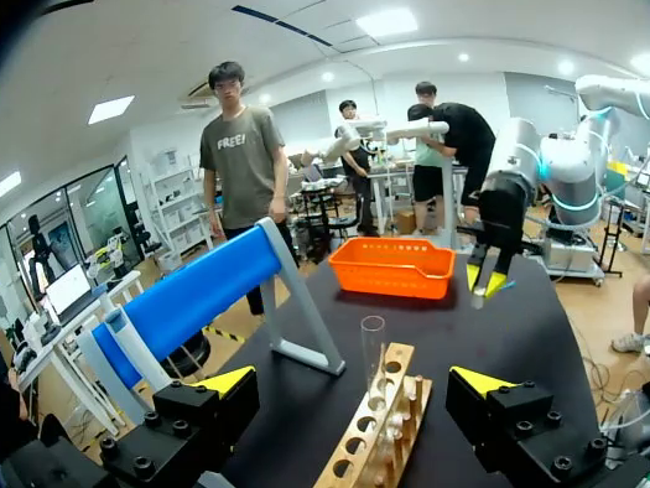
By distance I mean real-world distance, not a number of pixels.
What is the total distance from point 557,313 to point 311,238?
256.3 cm

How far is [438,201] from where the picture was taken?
253.3cm

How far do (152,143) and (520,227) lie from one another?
16.870 ft

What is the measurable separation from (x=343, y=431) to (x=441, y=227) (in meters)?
2.694

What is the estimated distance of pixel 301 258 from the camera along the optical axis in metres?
2.863

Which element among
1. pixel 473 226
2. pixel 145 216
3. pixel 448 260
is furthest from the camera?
pixel 145 216

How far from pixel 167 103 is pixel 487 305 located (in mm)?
4615

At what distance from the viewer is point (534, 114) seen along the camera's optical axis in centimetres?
348.3

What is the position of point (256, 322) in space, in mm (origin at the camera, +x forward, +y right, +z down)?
(1968, -548, 609)

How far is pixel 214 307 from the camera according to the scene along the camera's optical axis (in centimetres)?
28.8

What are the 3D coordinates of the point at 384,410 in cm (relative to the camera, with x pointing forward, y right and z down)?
(24.5, 6.4, 18.5)

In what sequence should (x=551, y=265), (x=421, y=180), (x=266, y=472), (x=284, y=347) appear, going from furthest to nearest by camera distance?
(x=421, y=180)
(x=551, y=265)
(x=284, y=347)
(x=266, y=472)

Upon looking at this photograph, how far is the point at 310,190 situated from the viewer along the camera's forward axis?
2402 millimetres

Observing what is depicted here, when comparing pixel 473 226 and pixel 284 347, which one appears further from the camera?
pixel 284 347

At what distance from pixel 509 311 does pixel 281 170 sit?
3.497 feet

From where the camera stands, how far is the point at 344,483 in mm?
170

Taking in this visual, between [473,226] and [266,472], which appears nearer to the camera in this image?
[266,472]

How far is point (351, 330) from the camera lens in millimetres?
517

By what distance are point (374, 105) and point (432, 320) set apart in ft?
17.441

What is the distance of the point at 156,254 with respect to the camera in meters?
4.023

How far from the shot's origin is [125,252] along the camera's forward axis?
169.35 inches

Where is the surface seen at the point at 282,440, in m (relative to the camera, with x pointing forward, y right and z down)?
(0.303, -0.070, 0.283)

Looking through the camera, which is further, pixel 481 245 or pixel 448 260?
pixel 448 260
